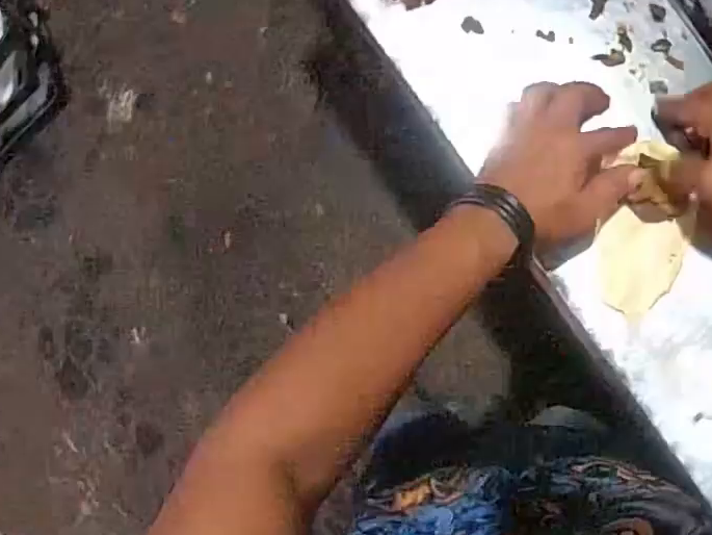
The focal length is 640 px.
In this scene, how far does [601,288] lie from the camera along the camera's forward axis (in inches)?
17.70

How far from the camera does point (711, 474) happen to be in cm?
42.1

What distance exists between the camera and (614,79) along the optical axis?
460 mm

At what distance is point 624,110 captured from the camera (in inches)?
17.81

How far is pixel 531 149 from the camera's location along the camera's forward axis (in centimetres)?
41.0

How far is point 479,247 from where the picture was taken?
1.186 feet

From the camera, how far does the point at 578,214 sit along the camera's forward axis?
408mm

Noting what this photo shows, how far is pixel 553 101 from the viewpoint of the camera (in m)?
0.43

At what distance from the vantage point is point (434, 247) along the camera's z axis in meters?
0.35
